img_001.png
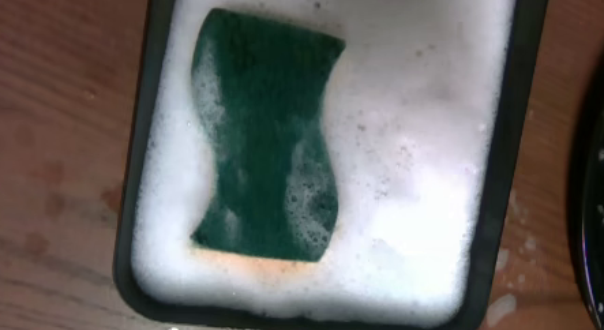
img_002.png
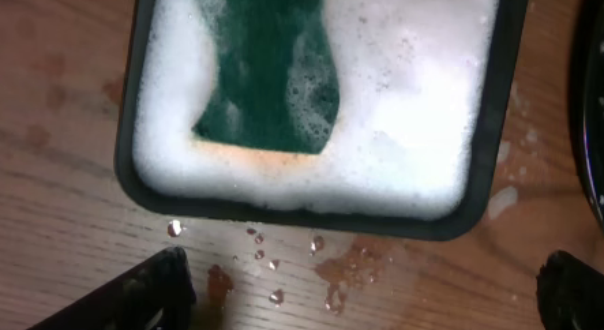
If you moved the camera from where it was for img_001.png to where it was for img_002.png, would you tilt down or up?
down
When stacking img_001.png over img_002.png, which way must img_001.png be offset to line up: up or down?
up
